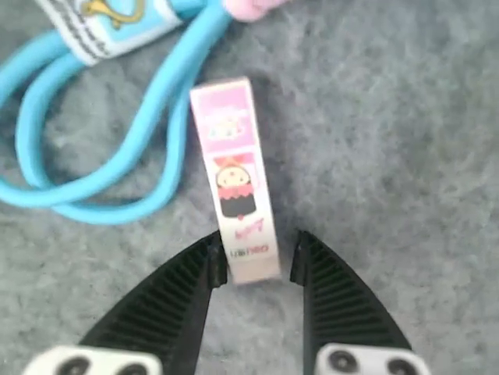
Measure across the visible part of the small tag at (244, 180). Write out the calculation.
Real span ≈ 1.6 cm
Endpoints: (210, 186), (265, 177)
Apparent span = √((265 - 210)² + (186 - 177)²) = 56 px
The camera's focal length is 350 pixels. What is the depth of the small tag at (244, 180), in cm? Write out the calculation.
Distance from the camera = focal length · real span / apparent span = 350 · 1.6 / 56 = 10.0 cm
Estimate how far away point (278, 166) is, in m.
0.115
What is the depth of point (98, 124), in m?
0.107
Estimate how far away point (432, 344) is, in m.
0.147
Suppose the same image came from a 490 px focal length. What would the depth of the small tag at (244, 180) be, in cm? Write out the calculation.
Distance from the camera = focal length · real span / apparent span = 490 · 1.6 / 56 = 14.0 cm
